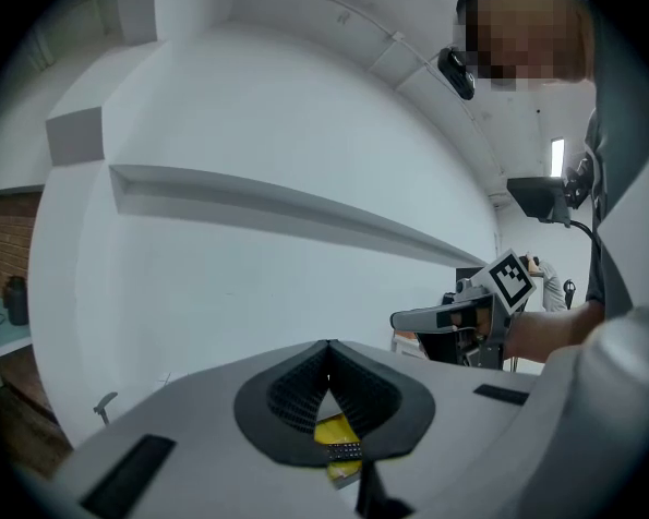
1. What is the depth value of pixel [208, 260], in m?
It's roughly 0.604 m from the lens.
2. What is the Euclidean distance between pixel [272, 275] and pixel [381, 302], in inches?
Close to 27.3 in.
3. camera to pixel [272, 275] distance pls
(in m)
0.720 m.
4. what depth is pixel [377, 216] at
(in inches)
Depth: 33.2 in.
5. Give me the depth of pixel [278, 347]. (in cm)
That's 70.2 cm.
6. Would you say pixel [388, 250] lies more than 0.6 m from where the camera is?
yep
